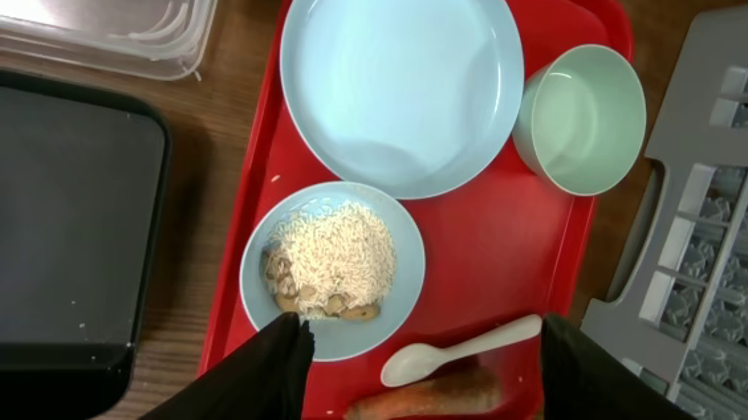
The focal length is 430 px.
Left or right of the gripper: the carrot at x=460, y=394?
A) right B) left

A) right

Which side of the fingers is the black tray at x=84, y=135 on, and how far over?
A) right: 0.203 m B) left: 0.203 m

B) left: 0.203 m

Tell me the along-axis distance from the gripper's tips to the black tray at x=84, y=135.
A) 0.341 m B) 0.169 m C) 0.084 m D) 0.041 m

B) 0.169 m

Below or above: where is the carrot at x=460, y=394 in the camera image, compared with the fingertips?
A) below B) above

A) below

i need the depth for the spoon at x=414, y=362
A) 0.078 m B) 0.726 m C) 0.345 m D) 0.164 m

C) 0.345 m

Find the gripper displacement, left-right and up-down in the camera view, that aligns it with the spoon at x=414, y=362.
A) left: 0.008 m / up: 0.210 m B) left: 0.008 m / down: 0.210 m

B) left: 0.008 m / down: 0.210 m

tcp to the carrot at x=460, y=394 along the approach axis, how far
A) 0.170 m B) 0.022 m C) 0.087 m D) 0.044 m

A) 0.170 m

